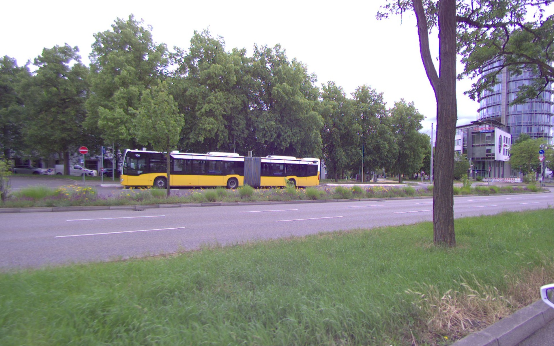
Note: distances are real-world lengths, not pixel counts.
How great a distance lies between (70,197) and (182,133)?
1625cm

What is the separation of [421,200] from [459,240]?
14635 millimetres

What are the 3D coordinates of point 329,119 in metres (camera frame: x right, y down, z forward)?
(6.99, -7.50, 39.71)

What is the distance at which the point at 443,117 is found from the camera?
5487 mm

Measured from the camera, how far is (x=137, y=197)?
13.9 meters

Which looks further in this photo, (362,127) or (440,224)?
(362,127)

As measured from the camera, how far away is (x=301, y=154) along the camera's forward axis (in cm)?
3443

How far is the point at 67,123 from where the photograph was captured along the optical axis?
30938 mm

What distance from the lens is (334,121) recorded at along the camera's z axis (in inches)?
1678

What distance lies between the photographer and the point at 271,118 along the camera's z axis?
2907 centimetres

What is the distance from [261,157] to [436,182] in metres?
21.4

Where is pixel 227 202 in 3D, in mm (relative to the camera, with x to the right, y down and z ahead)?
(-2767, 1404, 15172)

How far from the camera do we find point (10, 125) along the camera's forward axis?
118 feet

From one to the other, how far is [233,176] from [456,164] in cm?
6769

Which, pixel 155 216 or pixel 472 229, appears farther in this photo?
pixel 155 216

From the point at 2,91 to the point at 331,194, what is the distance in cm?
4329

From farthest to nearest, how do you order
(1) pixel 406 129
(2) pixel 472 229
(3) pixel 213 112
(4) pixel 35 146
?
1. (1) pixel 406 129
2. (4) pixel 35 146
3. (3) pixel 213 112
4. (2) pixel 472 229

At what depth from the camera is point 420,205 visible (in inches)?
599

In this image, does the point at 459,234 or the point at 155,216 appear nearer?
the point at 459,234

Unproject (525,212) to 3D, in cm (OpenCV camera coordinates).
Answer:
(915, 133, 1053)

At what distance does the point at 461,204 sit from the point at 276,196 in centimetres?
1030

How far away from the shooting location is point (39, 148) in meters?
37.8

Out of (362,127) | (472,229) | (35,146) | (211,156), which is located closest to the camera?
(472,229)
